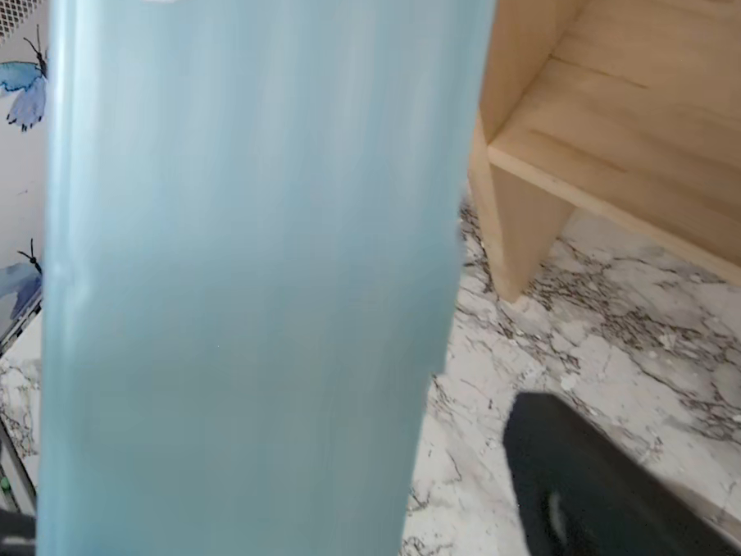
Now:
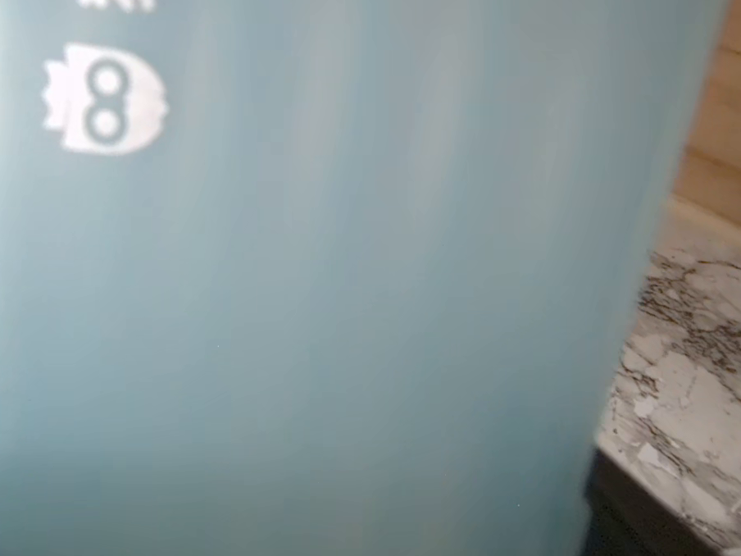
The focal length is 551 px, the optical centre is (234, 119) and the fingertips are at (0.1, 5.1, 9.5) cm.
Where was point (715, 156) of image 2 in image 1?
[577, 146]
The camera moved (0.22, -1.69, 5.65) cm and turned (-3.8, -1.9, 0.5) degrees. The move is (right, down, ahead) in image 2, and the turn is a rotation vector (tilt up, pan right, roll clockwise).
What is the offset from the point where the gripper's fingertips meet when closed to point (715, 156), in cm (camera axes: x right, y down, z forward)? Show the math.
In image 1: (577, 146)
Lens distortion: small
Without the rotation = (577, 146) rotated by (3.8, 1.9, -0.5) degrees = (603, 106)
Disparity in x = 603 − 715 = -112 px
Pixels from centre = 603 − 234 = 369 px
Depth = (focal length × move right − pixels from centre × move ahead) ÷ disparity = (551 × 0.22 − 369 × 5.65) ÷ (-112) = (121.22 − 2084.85) ÷ (-112) = -1963.63 ÷ (-112) = 17.5 cm
Right of the camera = (x − centre x) × depth ÷ focal length = (715 − 234) × 17.5 ÷ 551 = 15.3 cm
Down from the camera = (y − centre y) × depth ÷ focal length = (156 − 119) × 17.5 ÷ 551 = 1.2 cm
Offset = (right, down, depth) − fingertips = (15.3, 1.2, 17.5) − (0.1, 5.1, 9.5) = (15.2, -3.9, 8.0) cm
Would closing now pinch that exact spot? no
